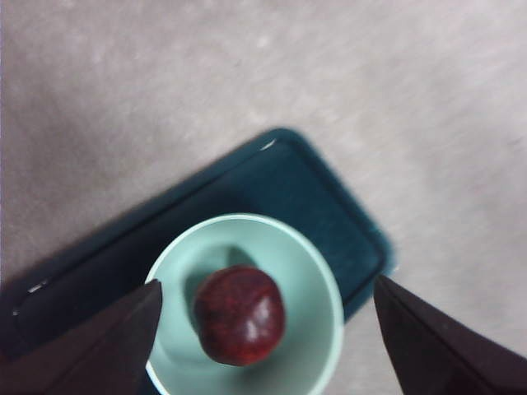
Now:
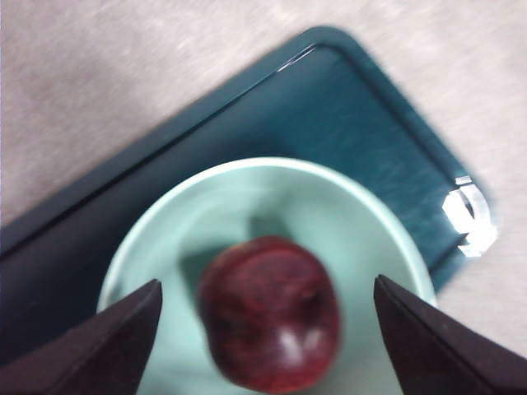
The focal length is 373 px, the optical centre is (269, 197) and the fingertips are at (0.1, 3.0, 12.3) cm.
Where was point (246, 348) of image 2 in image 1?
[225, 329]
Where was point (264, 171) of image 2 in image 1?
[241, 222]
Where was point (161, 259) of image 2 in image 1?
[171, 278]
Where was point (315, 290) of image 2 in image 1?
[269, 295]
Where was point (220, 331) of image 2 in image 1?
[208, 320]
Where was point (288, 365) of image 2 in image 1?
[251, 339]
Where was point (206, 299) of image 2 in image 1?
[201, 301]
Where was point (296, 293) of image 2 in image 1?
[257, 296]
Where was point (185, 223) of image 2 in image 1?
[187, 256]
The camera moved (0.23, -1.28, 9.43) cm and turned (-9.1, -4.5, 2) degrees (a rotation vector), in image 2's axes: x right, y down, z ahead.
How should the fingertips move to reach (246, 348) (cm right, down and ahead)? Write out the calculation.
Same point in image 1: (225, 329)
Lens distortion: small
Without the rotation = (225, 329) rotated by (9.1, 4.5, -2) degrees = (259, 266)
Disparity in y = 266 - 348 = -82 px
Pixels from centre = 266 - 197 = 69 px
Depth = (focal length * move down - pixels from centre * move ahead) / disparity = (373 * (-1.28) - 69 * 9.43) / (-82) = (-477.44 - 650.67) / (-82) = -1128.11 / (-82) = 13.8 cm
Right of the camera = (x - centre x) * depth / focal length = (246 - 269) * 13.8 / 373 = -0.9 cm
Down from the camera = (y - centre y) * depth / focal length = (348 - 197) * 13.8 / 373 = 5.6 cm
Offset = (right, down, depth) - fingertips = (-0.9, 5.6, 13.8) - (0.1, 3.0, 12.3) = (-1.0, 2.6, 1.5) cm
Would the fingertips close on that exact spot? no
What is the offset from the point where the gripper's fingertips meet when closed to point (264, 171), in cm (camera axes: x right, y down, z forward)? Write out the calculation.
Same point in image 1: (241, 222)
Lens distortion: small
Without the rotation = (241, 222) rotated by (9.1, 4.5, -2) degrees = (270, 163)
Disparity in y = 163 - 171 = -8 px, too small to triangulate
Estimated depth: about 15.2 cm
Right of the camera = (x - centre x) * depth / focal length = (264 - 269) * 15.2 / 373 = -0.2 cm
Down from the camera = (y - centre y) * depth / focal length = (171 - 197) * 15.2 / 373 = -1.1 cm
Offset = (right, down, depth) - fingertips = (-0.2, -1.1, 15.2) - (0.1, 3.0, 12.3) = (-0.3, -4.1, 2.9) cm
Would the fingertips close on that exact spot? no
